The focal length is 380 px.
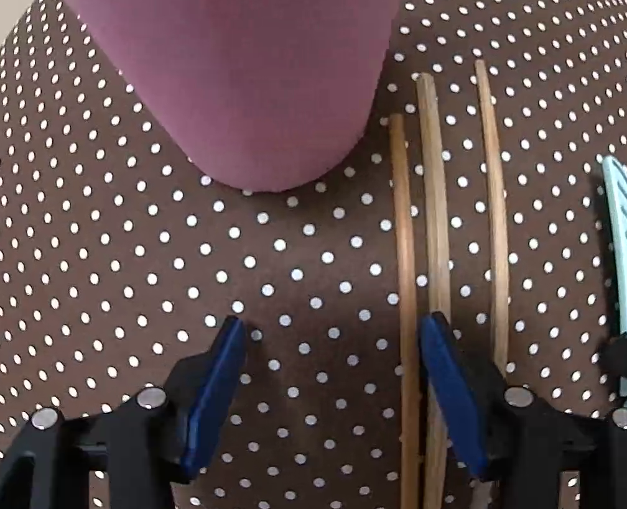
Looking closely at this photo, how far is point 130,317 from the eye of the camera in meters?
0.15

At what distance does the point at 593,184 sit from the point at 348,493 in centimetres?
18.2

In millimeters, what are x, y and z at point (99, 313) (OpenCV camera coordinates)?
(-95, 28, 150)

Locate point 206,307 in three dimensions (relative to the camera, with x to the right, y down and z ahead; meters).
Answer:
(-0.043, 0.021, 0.148)

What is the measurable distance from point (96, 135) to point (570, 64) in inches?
10.01

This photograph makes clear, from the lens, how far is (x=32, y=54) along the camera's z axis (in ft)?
0.55

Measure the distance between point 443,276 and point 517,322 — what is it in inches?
1.61

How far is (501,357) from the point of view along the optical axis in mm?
139

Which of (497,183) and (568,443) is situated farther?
(497,183)

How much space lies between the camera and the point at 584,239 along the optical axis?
14.6 cm

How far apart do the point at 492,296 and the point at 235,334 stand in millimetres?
101

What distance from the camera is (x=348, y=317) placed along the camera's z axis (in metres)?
0.14

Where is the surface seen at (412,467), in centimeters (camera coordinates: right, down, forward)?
(3.9, 8.7, 13.5)

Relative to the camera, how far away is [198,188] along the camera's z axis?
15.3 cm

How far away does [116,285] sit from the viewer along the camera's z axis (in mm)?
151

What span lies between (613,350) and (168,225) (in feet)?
0.65

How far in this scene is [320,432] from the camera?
5.53 inches

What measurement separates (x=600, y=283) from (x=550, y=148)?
0.228 ft

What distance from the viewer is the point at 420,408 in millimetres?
140
